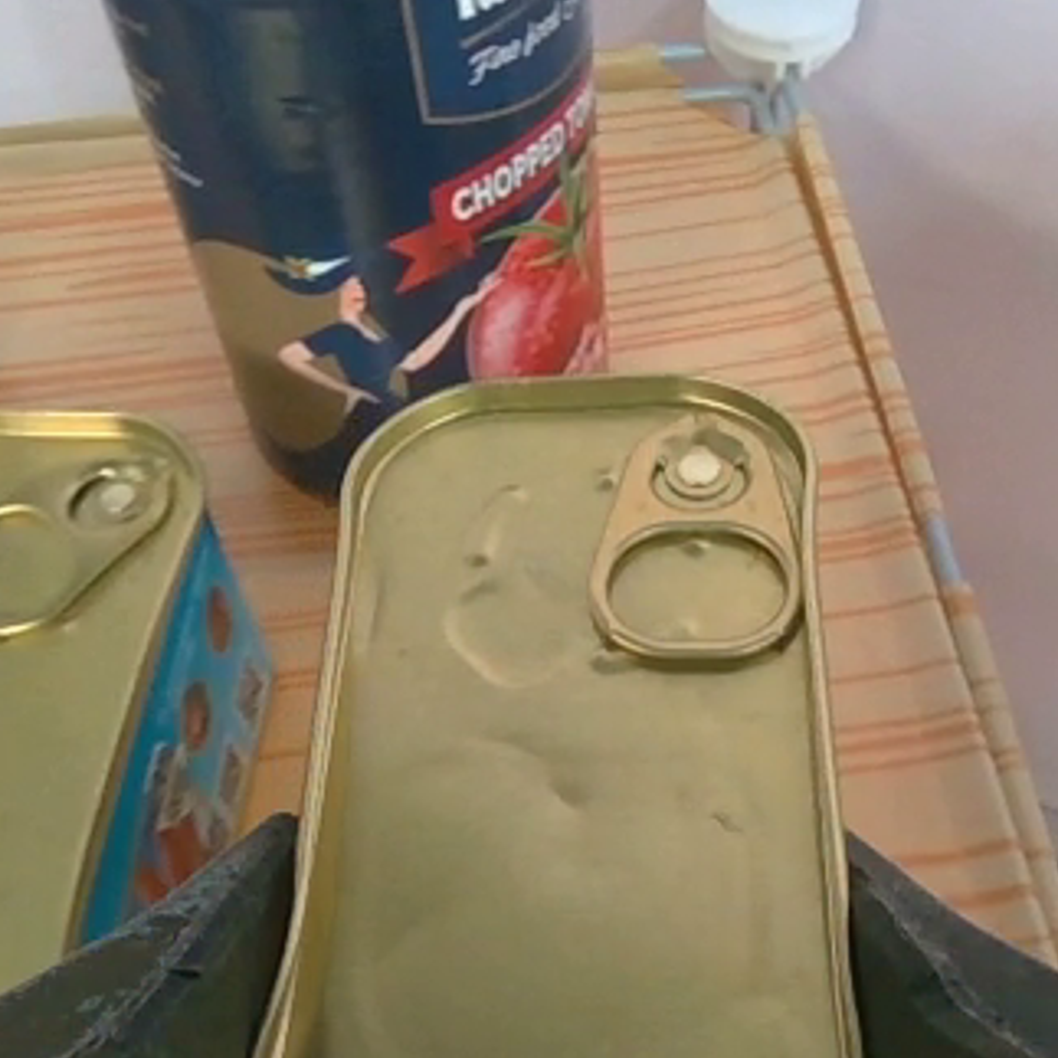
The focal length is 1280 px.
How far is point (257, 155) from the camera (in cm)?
18.2
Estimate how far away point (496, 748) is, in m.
0.129
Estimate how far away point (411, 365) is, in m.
0.211
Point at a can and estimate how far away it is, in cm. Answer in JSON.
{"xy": [368, 96], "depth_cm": 17.4}
